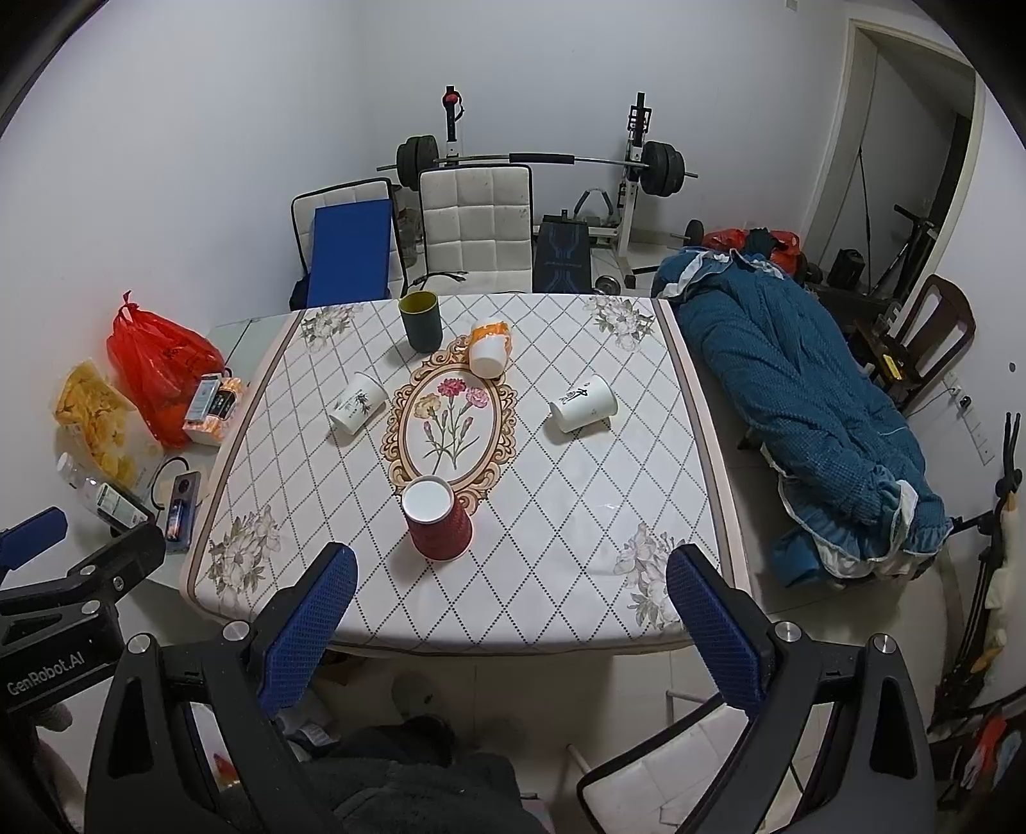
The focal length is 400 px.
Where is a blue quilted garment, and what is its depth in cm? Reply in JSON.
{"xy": [802, 398], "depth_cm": 108.0}
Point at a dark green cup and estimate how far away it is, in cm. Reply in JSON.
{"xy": [420, 321], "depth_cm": 67.6}
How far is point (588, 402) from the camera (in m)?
0.595
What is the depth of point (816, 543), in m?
0.890
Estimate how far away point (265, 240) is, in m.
1.063
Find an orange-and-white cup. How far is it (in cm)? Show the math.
Pixel: (489, 347)
Opposite edges: (490, 321), (490, 380)
Size in the image = 380 - 321 = 59 px
Physical size ≈ 10.4 cm
Distance = focal length · physical size / size in the image = 400 · 10.4 / 59 = 70.5 cm
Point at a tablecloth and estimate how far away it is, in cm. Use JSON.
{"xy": [578, 488], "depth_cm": 57.7}
